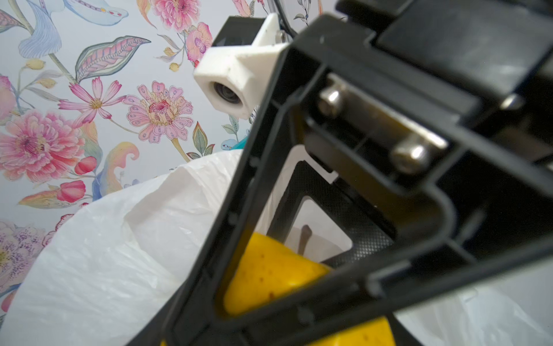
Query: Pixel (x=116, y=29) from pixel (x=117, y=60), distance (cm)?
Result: 5.7 centimetres
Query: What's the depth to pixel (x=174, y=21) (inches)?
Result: 18.7 inches
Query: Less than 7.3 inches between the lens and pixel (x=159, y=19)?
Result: no
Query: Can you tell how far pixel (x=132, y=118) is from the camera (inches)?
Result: 17.5 inches
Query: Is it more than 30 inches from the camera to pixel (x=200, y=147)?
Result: no
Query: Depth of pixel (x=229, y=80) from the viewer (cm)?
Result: 10.7 centimetres
